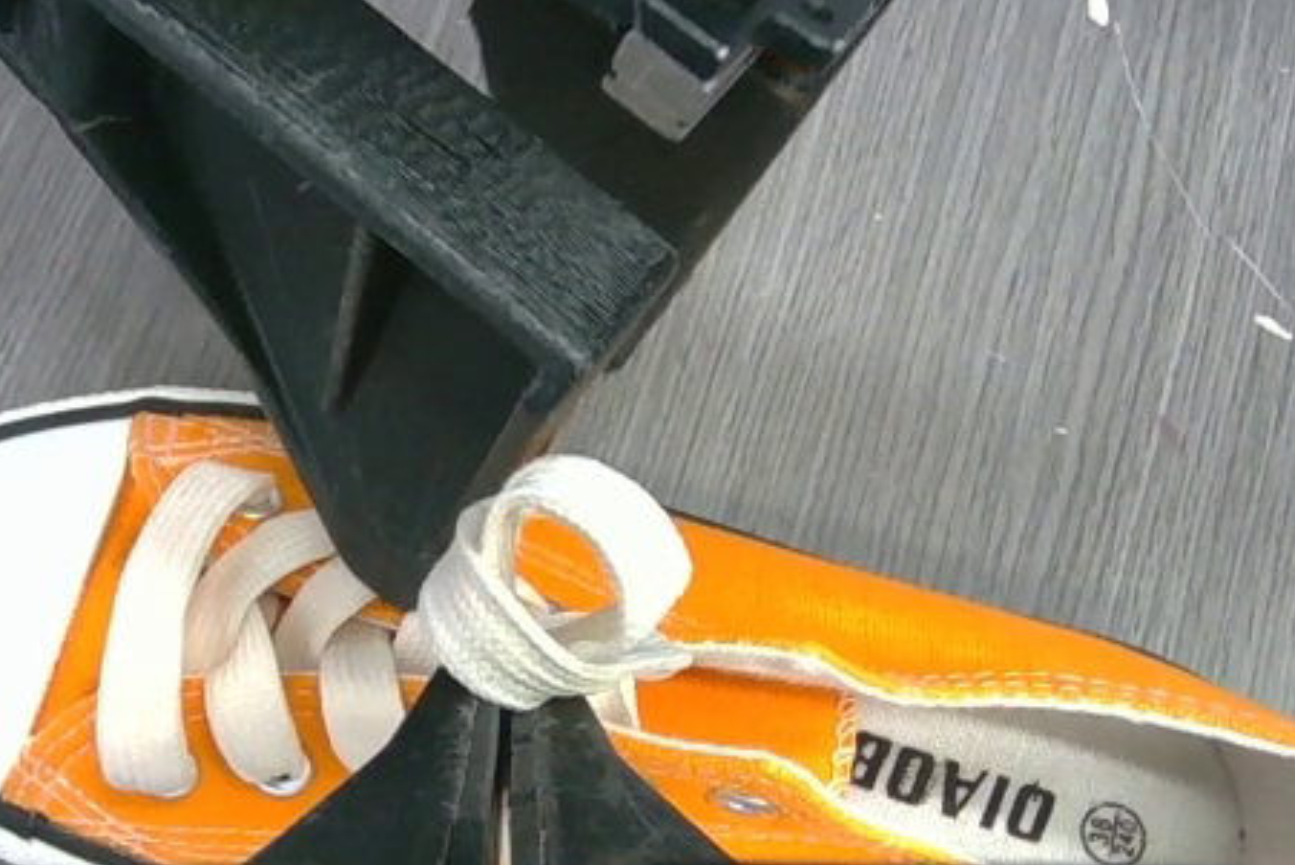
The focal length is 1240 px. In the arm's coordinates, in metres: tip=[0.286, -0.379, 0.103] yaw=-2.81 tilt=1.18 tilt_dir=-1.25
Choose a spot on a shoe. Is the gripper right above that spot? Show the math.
Shoe: pixel (113, 668)
Spot straight below the gripper: (495, 682)
Error right in the image ≈ -0.054 m
Error up in the image ≈ 0.007 m
Image right, in the arm's axes = (cos(yaw), sin(yaw)) = (cos(-2.81), sin(-2.81)) = (-0.946, -0.326)
Image up, in the arm's axes = (-sin(yaw), cos(yaw)) = (0.326, -0.946)
Move = error right * image right + error up * image up = -0.054 * (-0.946, -0.326) + 0.007 * (0.326, -0.946) = (0.053, 0.011) m
Goal = tip + move = (0.286, -0.379) + (0.053, 0.011) = (0.339, -0.368) m
Length of the move = sqrt(0.053^2 + 0.011^2) = 0.054 m
Lined up (within 0.02 m)? 0.054 >= 0.02, so no
